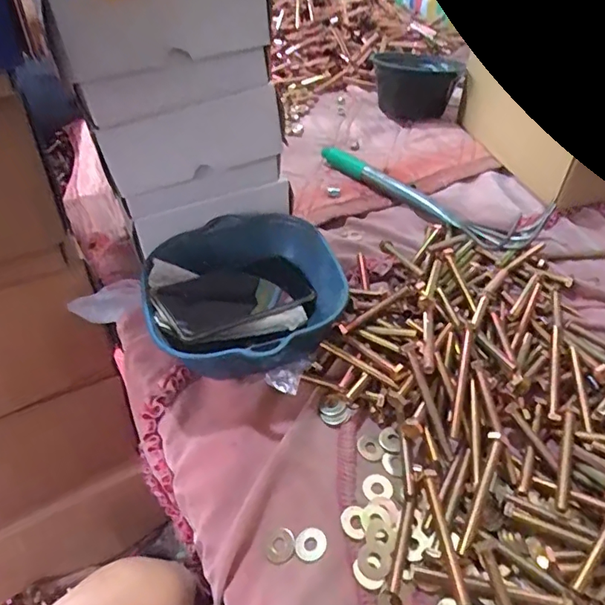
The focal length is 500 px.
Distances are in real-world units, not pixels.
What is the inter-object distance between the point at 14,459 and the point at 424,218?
59.8 cm

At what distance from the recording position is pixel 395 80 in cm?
84.3

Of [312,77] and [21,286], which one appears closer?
[21,286]

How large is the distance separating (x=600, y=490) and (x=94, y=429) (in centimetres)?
56.1

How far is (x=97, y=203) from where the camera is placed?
698mm

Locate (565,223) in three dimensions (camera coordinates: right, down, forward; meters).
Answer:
(0.359, -0.108, 0.685)

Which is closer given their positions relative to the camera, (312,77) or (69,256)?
(69,256)

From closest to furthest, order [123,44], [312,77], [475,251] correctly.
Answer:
[123,44]
[475,251]
[312,77]

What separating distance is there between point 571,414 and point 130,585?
0.382m

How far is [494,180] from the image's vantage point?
750mm

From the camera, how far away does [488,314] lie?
52.2cm

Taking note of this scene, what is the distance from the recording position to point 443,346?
474 millimetres

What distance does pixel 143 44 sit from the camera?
0.407 metres

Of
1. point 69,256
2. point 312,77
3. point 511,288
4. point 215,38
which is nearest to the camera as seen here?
point 215,38

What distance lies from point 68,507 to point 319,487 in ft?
1.509

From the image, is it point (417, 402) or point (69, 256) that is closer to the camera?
point (417, 402)

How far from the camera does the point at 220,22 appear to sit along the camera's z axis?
1.425ft

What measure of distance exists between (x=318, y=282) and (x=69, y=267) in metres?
0.254

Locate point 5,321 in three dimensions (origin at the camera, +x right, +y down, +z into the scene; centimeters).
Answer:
(-29.1, 1.9, 49.3)

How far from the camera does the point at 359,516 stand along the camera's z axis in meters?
0.395

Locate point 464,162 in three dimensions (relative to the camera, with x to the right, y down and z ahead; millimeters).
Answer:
(250, -217, 779)

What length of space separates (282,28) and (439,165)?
53.3 centimetres

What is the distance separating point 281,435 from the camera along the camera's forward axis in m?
0.441
